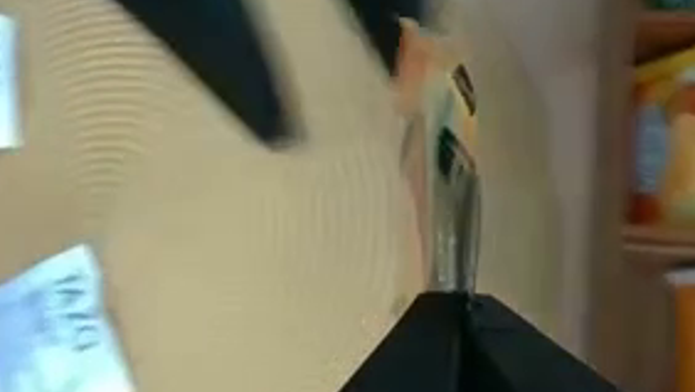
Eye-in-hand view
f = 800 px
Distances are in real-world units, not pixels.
The distance of point <208, 13> from point <353, 326> is about 0.184 m.
The depth of point <247, 87> is 0.155 m.
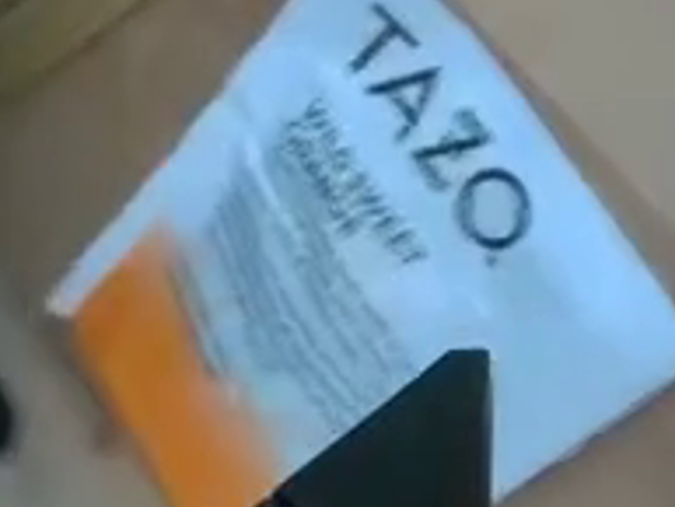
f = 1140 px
The distance of point <592, 124> from point <99, 243> is about 0.082 m.
The depth of point <250, 215> is 0.158 m.
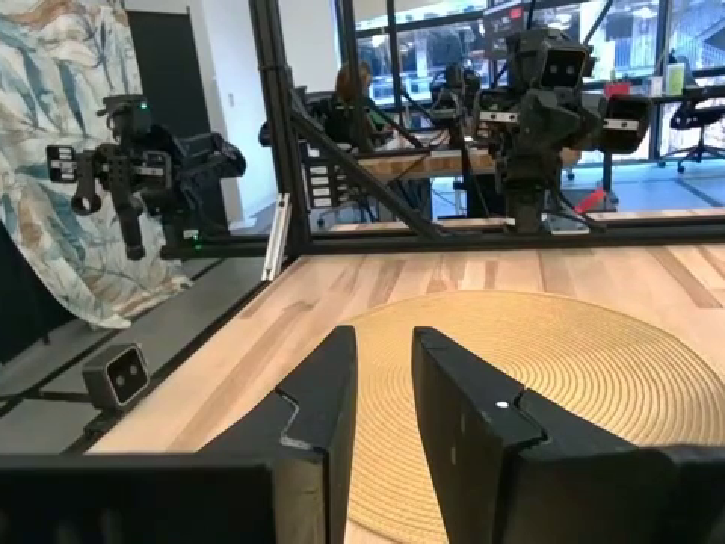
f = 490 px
The distance of point <408, 514> from point <423, 142> is about 1.839 m.
The depth of point <654, 24> is 4.010 m.
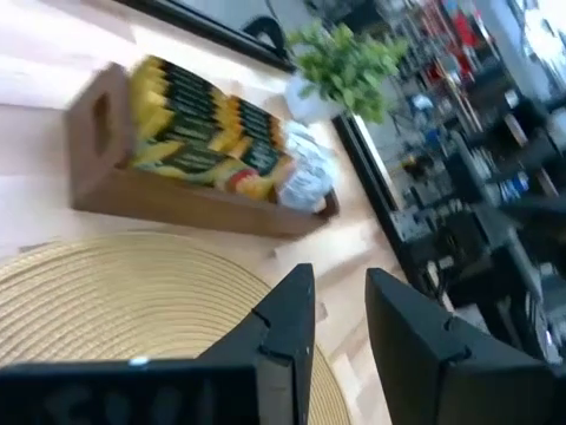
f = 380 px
The distance of point <276, 300> from point <328, 178> is about 0.320 m.
The depth of point <328, 178> is 0.394 m.
